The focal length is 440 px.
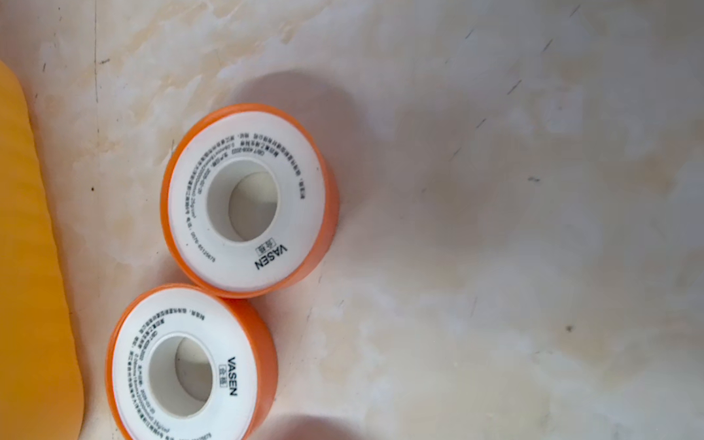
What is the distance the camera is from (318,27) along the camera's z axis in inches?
7.79

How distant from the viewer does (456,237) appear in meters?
0.180

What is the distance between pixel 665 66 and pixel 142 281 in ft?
0.716

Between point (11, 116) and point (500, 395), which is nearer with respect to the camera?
point (500, 395)

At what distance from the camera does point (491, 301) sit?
6.92 inches

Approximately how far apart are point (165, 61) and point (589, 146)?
7.20 inches

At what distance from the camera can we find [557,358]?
171 millimetres

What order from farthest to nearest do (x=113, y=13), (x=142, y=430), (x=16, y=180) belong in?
1. (x=113, y=13)
2. (x=16, y=180)
3. (x=142, y=430)

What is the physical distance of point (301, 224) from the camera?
6.53 inches

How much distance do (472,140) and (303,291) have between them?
0.086 metres

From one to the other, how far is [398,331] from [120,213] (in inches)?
5.68

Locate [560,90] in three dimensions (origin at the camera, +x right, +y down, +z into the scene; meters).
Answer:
(0.071, -0.042, 0.180)

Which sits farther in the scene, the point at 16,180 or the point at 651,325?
the point at 16,180

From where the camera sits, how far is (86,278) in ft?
0.669

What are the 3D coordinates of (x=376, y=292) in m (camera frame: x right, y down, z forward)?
(0.008, 0.028, 0.182)

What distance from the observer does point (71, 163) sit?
8.36 inches

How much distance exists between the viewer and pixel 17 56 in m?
0.226

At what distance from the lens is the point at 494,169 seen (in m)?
0.180

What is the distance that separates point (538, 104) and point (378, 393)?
117 millimetres

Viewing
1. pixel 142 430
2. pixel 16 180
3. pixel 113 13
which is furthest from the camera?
pixel 113 13

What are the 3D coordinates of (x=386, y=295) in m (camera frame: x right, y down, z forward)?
(0.012, 0.029, 0.182)

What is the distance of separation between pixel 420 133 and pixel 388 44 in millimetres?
37
